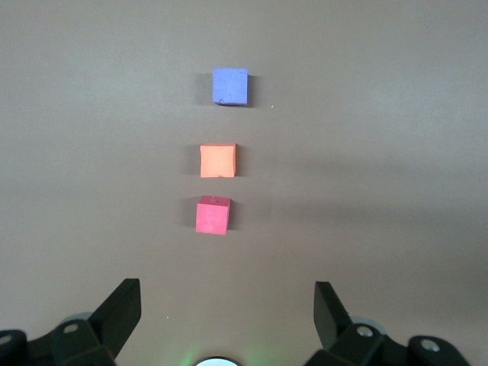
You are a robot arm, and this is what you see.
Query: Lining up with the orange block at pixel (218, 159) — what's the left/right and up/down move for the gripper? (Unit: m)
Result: 0.043 metres left and 0.077 metres up, roughly.
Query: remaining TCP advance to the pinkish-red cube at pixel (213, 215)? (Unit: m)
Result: Around 0.410 metres forward.
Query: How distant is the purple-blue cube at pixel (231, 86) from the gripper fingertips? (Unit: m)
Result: I estimate 0.432 metres.
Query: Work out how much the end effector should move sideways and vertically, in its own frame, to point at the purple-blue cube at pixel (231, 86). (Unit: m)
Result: Move the gripper 0.017 metres left and 0.207 metres up.
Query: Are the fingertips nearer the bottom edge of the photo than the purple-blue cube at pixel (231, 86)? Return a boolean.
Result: True.
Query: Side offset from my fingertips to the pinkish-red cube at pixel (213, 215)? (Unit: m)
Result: Roughly 0.054 metres left.
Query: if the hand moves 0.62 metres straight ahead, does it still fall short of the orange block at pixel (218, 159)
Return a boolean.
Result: False
